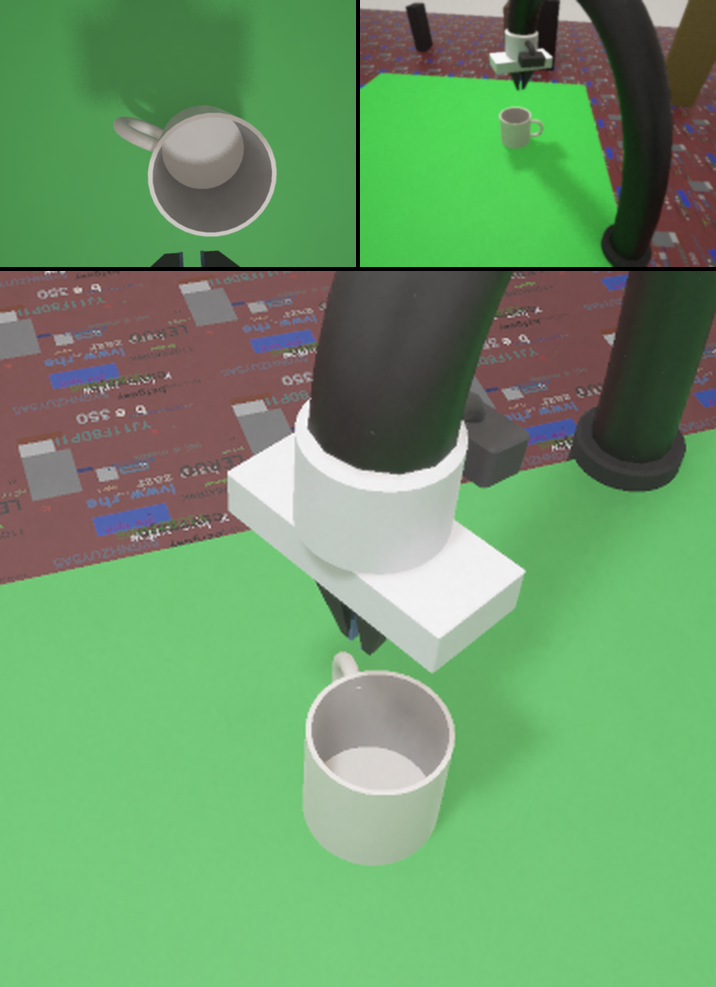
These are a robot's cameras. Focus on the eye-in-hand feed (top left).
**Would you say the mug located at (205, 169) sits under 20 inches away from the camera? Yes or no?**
Yes

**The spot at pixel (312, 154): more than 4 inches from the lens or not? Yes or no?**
Yes

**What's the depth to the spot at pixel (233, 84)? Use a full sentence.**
The scene depth at the spot at pixel (233, 84) is 9.5 inches.

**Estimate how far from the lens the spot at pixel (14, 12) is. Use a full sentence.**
The depth of the spot at pixel (14, 12) is 9.2 inches.

